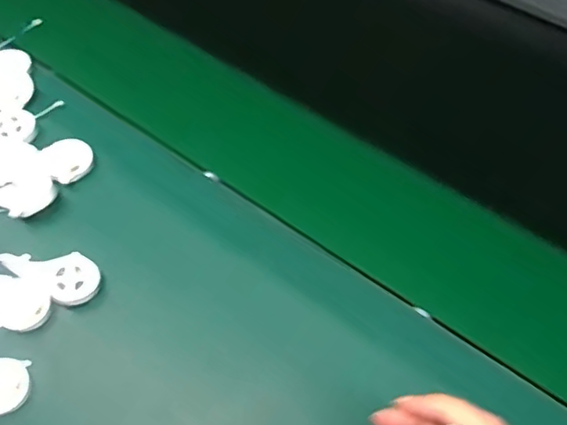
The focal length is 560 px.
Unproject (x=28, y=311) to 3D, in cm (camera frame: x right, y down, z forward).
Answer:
(-22.5, 8.7, 47.1)

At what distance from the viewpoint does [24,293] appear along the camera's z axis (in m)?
0.476

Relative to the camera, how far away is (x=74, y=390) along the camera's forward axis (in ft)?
1.518

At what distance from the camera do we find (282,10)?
1119 millimetres

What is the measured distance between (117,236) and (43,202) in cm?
7.7

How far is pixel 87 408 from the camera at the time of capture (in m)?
0.458

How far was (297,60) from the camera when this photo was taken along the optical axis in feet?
3.717

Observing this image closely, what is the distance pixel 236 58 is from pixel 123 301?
2.594 feet

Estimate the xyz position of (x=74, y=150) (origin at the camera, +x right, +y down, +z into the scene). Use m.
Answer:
(-0.210, -0.061, 0.550)

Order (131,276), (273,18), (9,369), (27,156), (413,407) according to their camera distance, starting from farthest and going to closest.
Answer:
1. (273,18)
2. (27,156)
3. (131,276)
4. (9,369)
5. (413,407)

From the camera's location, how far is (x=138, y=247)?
1.705ft

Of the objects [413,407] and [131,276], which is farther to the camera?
[131,276]

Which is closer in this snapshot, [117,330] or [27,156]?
[117,330]

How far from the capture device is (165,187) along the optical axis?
21.92 inches

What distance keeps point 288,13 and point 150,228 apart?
723mm

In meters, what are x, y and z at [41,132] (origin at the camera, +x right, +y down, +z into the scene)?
(-0.257, -0.083, 0.577)

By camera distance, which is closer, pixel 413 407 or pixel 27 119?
pixel 413 407

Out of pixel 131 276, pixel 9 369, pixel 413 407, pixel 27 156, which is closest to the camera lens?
pixel 413 407

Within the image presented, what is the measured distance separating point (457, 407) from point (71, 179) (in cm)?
41.7

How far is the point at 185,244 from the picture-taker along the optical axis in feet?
1.700

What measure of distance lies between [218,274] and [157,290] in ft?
0.190

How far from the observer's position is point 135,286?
1.632ft

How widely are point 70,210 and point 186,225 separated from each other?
4.65 inches
